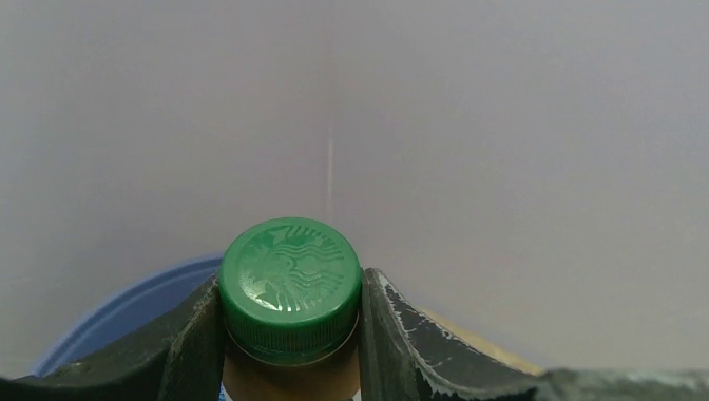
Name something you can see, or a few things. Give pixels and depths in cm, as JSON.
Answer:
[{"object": "green cap", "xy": [290, 273], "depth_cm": 12.3}, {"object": "blue bin", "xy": [135, 307], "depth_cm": 30.6}]

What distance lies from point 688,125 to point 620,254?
14.0 cm

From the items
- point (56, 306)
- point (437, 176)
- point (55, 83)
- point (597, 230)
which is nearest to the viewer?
point (55, 83)

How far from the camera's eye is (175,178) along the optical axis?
15.98 inches

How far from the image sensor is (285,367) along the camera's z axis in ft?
0.395

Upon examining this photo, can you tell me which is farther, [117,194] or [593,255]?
[593,255]

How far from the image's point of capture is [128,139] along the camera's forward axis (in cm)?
35.3

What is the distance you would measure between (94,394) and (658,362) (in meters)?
0.577

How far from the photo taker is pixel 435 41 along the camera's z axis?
0.455 metres

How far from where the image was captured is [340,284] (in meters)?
0.121

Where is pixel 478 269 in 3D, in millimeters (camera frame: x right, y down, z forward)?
(150, 84, 566)

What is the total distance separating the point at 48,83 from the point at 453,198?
1.346ft

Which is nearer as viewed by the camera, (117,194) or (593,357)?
(117,194)

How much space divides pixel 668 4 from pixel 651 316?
0.295 metres

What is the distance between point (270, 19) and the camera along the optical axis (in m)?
0.434

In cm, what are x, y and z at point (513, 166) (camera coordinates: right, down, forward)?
(16.1, -3.5, 47.4)

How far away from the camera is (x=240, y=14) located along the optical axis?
0.401 m

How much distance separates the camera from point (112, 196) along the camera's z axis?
358 mm
